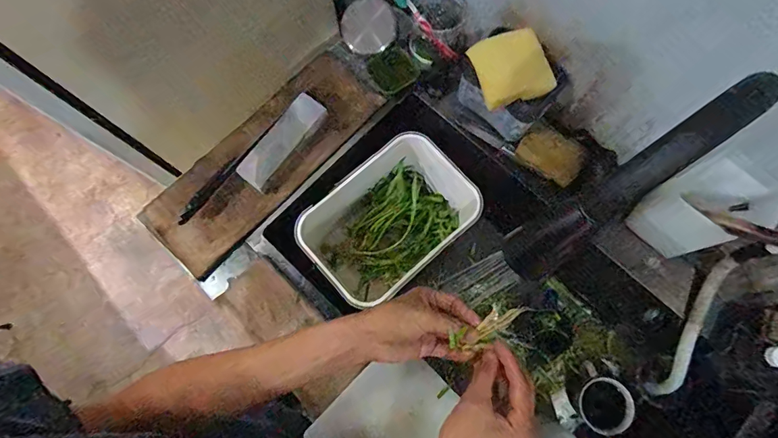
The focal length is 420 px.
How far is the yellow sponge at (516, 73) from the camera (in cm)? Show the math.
Edge pixels: (478, 83), (546, 56)
True size ≈ 10.3 cm
Size in pixels = sqrt((546 - 478)^2 + (83 - 56)^2) = 73 px
Distance = focal length * true size / size in pixels = 420 * 10.3 / 73 = 59.3 cm
